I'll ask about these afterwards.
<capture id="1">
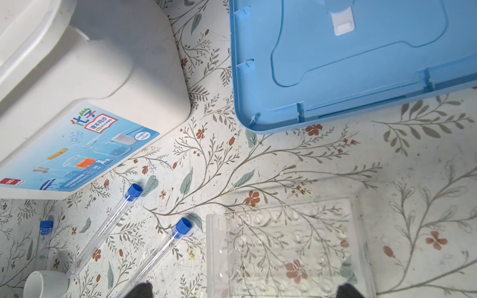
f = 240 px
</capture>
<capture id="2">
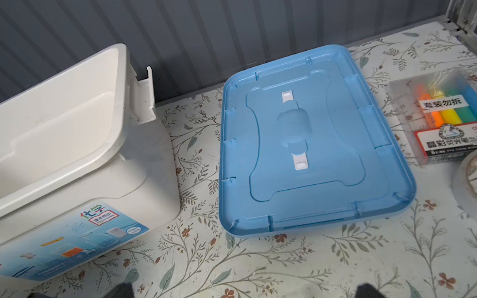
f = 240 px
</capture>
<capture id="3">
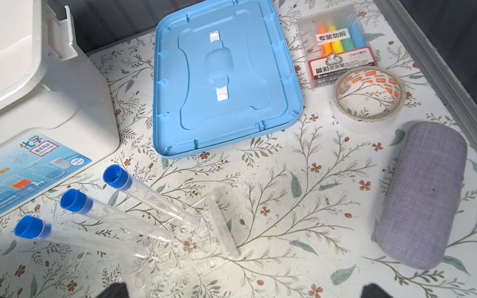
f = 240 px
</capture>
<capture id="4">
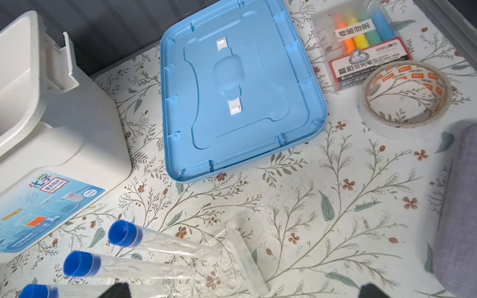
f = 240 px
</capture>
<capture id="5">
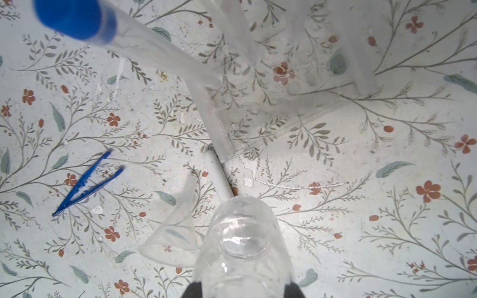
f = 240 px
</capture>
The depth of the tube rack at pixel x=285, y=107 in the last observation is 0.221 m.
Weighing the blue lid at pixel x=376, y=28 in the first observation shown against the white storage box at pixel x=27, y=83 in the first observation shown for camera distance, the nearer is the white storage box.
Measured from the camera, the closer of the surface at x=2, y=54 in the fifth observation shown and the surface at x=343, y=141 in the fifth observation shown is the surface at x=343, y=141 in the fifth observation shown.
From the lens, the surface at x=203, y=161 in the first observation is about 0.288 m away.
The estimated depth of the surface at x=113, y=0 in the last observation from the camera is 0.240 m.
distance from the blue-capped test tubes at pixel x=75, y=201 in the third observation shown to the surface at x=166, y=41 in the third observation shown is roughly 0.410 m
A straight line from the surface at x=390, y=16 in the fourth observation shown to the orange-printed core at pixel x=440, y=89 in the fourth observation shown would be 0.144 m long.
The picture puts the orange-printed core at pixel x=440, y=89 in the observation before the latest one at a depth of 0.271 m.
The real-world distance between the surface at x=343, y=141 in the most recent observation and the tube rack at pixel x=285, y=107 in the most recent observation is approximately 0.061 m.
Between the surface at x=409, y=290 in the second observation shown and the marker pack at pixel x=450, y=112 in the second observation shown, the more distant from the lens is the marker pack at pixel x=450, y=112 in the second observation shown.
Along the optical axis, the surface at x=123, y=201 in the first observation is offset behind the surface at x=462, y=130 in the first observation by 0.146 m.
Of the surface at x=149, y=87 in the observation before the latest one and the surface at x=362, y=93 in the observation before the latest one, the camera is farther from the surface at x=149, y=87 in the observation before the latest one.
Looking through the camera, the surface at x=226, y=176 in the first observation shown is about 0.268 m away.
